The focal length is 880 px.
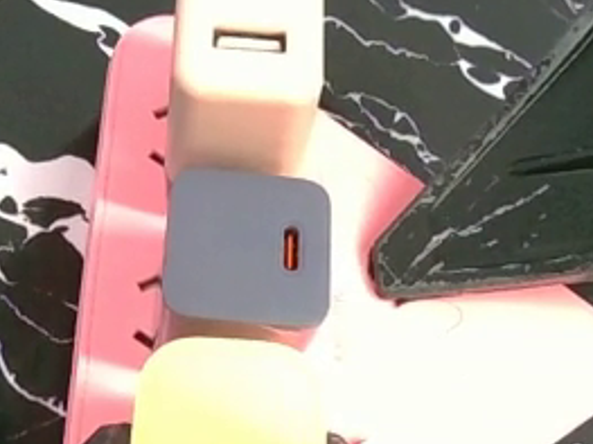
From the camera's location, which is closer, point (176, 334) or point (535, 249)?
point (176, 334)

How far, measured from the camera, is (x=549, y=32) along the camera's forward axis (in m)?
0.34

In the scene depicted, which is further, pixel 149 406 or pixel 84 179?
pixel 84 179

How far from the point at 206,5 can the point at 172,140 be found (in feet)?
0.08

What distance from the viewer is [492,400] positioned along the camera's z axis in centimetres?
18.3

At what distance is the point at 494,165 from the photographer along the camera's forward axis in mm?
187

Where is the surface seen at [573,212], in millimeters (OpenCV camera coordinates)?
(56, -1, 183)

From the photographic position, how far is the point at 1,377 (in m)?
0.18

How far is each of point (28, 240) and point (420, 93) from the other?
0.14 metres

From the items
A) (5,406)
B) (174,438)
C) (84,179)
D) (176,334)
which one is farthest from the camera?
(84,179)

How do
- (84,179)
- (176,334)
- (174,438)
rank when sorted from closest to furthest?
(174,438) → (176,334) → (84,179)

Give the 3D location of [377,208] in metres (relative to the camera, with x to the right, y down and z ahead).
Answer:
(0.017, -0.002, 0.196)

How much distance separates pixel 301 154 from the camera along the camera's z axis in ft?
0.54

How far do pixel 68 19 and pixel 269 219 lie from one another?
11.2cm

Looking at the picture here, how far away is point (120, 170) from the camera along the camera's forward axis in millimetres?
191

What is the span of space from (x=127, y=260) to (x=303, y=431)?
0.241 ft

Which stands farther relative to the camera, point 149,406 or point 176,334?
point 176,334

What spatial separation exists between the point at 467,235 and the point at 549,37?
0.602 ft

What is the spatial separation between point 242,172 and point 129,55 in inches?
2.30

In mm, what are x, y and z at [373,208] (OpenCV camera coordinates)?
(16, -2, 196)

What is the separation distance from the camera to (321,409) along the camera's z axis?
0.13 metres

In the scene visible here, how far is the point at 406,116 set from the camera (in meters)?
0.29

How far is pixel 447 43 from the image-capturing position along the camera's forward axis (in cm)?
31.2
